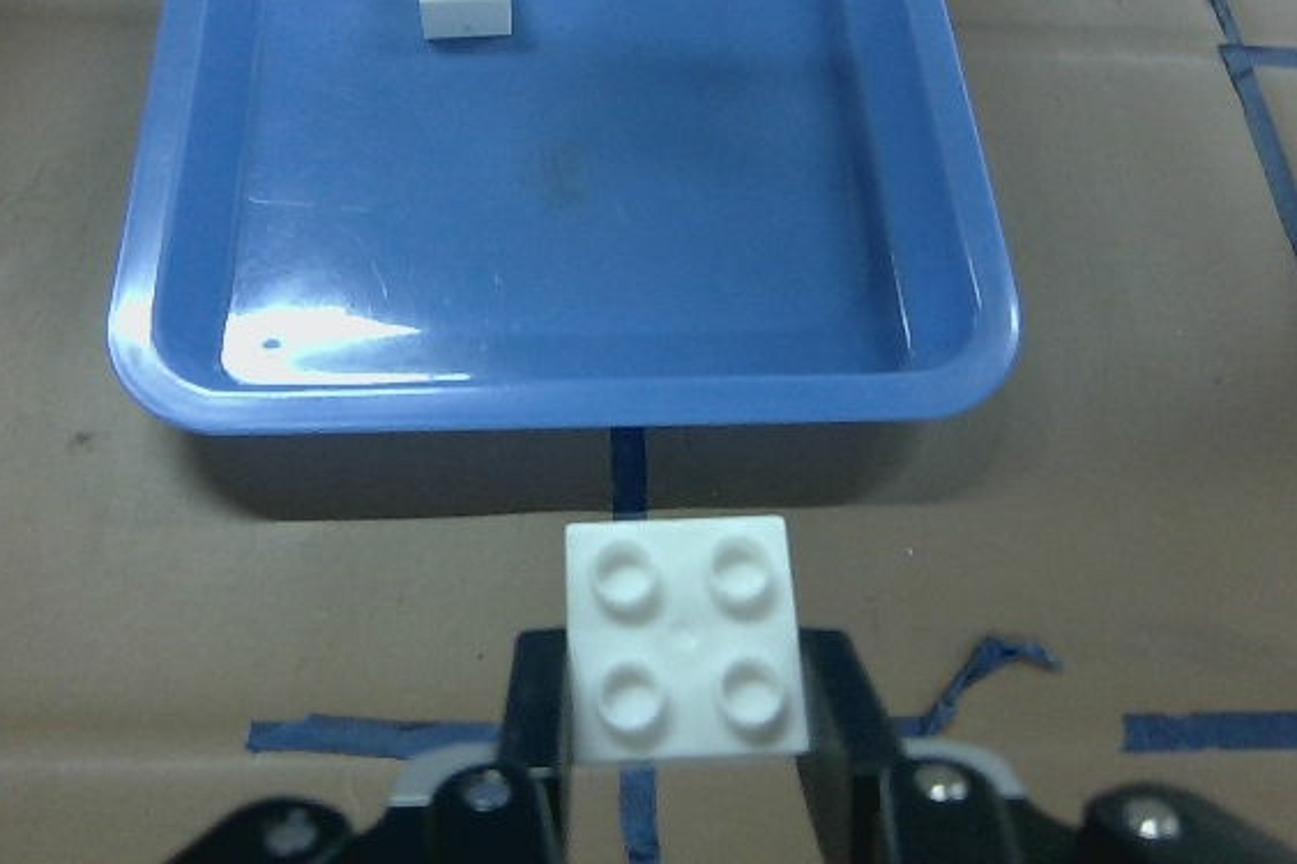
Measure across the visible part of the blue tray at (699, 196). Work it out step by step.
Physical size ≈ 26.1 cm
Edge pixels: (150, 95), (964, 95)
Size in the image = 964 - 150 = 814 px
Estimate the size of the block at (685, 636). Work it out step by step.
Physical size ≈ 3.1 cm
Edge pixels: (680, 522), (691, 756)
Size in the image = √((691 - 680)² + (756 - 522)²) = 234 px
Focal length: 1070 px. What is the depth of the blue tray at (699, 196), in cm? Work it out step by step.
Distance = focal length × physical size / size in the image = 1070 × 26.1 / 814 = 34.3 cm
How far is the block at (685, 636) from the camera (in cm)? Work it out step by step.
Distance = focal length × physical size / size in the image = 1070 × 3.1 / 234 = 14.2 cm
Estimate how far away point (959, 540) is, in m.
0.316
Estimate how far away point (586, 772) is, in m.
0.281
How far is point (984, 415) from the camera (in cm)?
33.5
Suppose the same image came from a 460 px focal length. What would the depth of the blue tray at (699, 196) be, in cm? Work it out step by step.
Distance = focal length × physical size / size in the image = 460 × 26.1 / 814 = 14.7 cm
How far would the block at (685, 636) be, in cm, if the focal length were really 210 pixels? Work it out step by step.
Distance = focal length × physical size / size in the image = 210 × 3.1 / 234 = 2.8 cm
